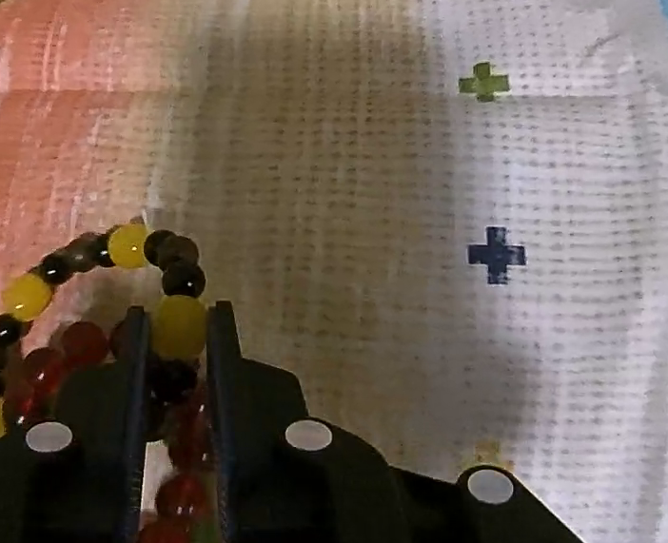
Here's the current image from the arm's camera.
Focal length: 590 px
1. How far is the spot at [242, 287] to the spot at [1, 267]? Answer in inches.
3.0
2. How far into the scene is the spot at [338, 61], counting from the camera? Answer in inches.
7.0
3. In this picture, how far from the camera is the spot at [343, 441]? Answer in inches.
3.3
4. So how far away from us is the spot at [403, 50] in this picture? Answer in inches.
7.0
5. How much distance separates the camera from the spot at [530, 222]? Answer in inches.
6.3
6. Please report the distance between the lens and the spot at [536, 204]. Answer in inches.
6.3
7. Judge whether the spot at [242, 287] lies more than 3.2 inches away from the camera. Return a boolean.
True
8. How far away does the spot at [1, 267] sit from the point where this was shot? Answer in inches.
6.3
